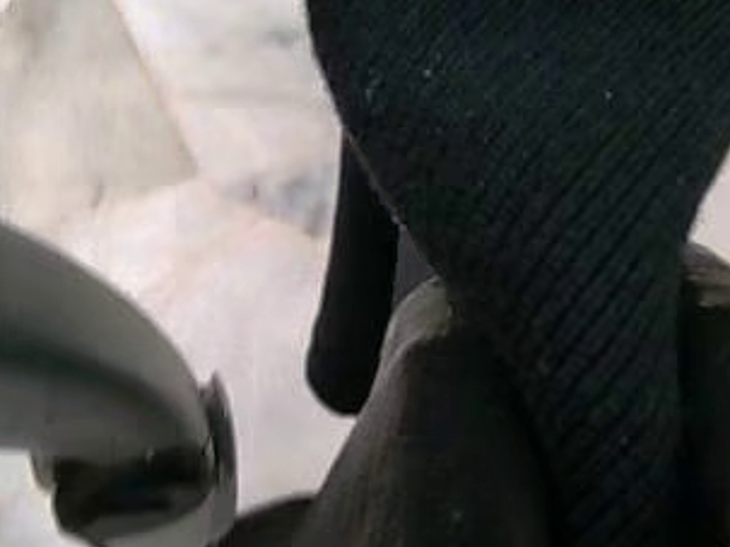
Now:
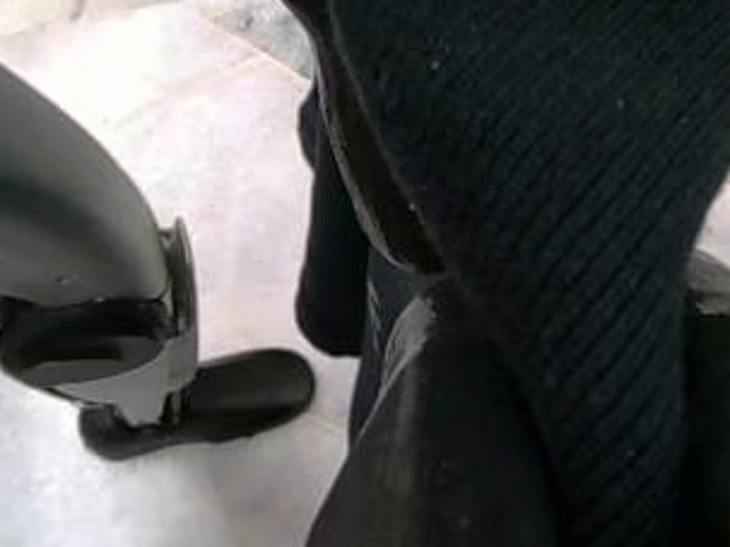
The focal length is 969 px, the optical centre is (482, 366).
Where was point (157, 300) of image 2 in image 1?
[201, 450]
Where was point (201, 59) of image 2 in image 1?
[213, 229]
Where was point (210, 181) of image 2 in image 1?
[230, 341]
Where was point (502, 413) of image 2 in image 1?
on the gripper
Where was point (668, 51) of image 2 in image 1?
on the gripper
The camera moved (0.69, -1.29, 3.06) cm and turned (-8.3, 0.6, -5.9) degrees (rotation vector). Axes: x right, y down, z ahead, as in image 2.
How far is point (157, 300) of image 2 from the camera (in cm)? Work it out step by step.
Same point in image 1: (201, 450)
Lens distortion: small
With the camera's turn undone = (201, 450) rotated by (8.3, -0.6, 5.9) degrees = (190, 280)
Disparity in x = 190 - 157 = 33 px
Pixels from centre = 190 - 482 = -292 px
Depth = (focal length * move right - pixels from centre * move ahead) / disparity = (969 * 0.69 - (-292) * 3.06) / 33 = (668.61 - (-893.52)) / 33 = 1562.13 / 33 = 47.3 cm
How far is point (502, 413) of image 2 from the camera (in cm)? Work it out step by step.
Same point in image 1: it moves with the camera, so can't triangulate
Estimated depth ~ 6.1 cm
